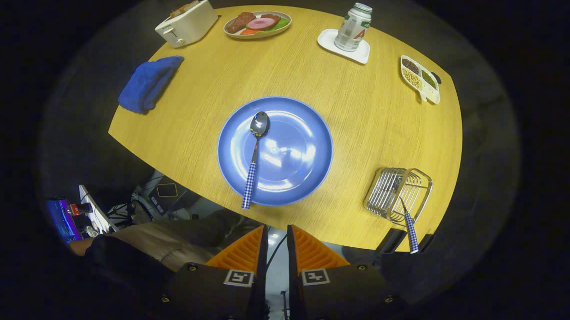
Is the blue plate @ (x=306, y=128) wider than 100 mm across?
yes
To move the white coaster @ (x=356, y=55) onto the spot where the blue plate @ (x=306, y=128) is, which way and how far in camera left/right, up/down and forward/back? Roughly is fine.
left 146 mm; down 243 mm; forward 3 mm
